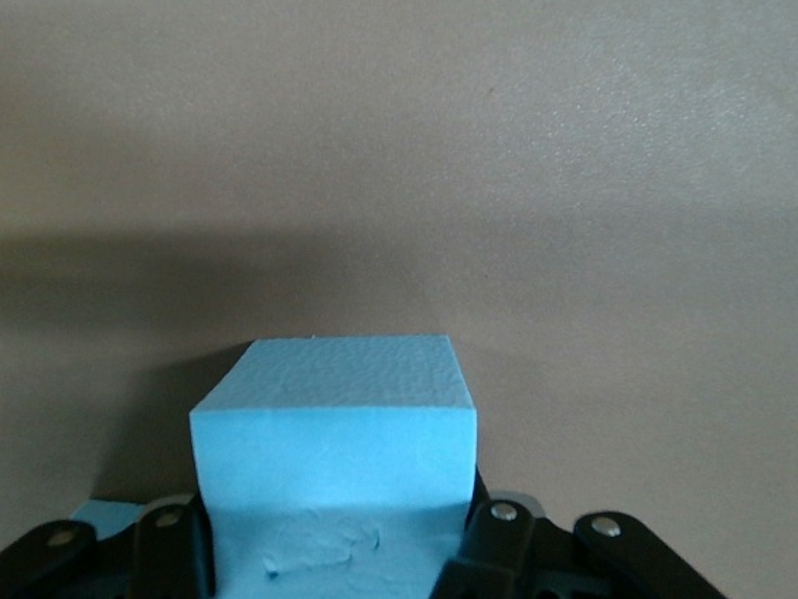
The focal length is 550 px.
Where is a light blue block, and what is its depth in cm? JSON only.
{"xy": [336, 442], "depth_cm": 10.7}
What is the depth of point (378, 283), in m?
0.17
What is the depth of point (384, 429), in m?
0.11
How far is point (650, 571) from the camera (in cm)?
9.3
